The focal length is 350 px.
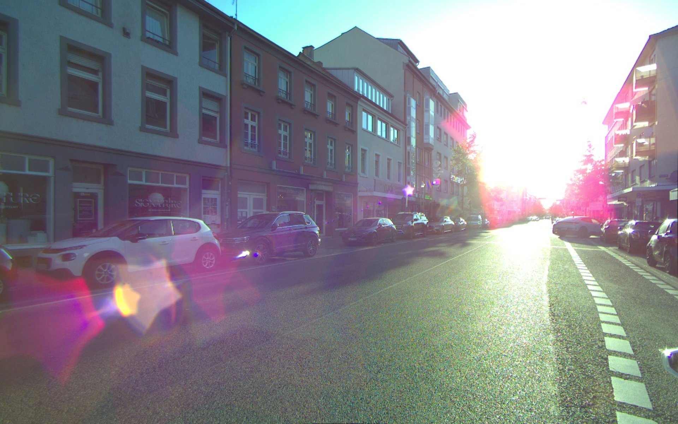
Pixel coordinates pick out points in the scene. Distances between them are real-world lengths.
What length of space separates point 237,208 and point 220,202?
155 inches

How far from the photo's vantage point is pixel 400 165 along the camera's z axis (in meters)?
33.6

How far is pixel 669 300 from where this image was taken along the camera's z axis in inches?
256

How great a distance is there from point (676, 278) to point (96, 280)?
1366 cm

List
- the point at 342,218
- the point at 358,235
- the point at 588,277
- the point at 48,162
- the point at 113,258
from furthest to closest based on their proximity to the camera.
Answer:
the point at 342,218
the point at 358,235
the point at 48,162
the point at 588,277
the point at 113,258

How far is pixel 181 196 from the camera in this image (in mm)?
14130

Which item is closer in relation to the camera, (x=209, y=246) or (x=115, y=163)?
(x=209, y=246)

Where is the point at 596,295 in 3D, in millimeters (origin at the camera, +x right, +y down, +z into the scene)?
(4972, 1516, 6792)

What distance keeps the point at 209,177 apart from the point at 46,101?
596 centimetres

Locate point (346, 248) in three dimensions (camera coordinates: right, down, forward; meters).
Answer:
(0.23, 1.43, 15.42)

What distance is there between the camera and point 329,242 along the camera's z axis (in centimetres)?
1911

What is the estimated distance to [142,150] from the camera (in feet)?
40.4

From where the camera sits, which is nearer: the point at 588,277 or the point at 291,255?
the point at 588,277

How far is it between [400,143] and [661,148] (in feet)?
71.1

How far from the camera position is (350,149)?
25296 mm

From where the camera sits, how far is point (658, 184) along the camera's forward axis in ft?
92.1

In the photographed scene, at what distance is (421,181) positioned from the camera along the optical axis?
129 feet

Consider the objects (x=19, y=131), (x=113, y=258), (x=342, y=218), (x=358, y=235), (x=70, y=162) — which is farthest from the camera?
(x=342, y=218)

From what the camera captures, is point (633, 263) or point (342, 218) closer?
point (633, 263)

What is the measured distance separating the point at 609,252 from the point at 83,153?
65.5 feet

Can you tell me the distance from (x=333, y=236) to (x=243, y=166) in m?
8.23

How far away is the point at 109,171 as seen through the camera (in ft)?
37.7

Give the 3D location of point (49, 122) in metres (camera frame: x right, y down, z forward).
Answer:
(-8.41, -2.55, 10.03)
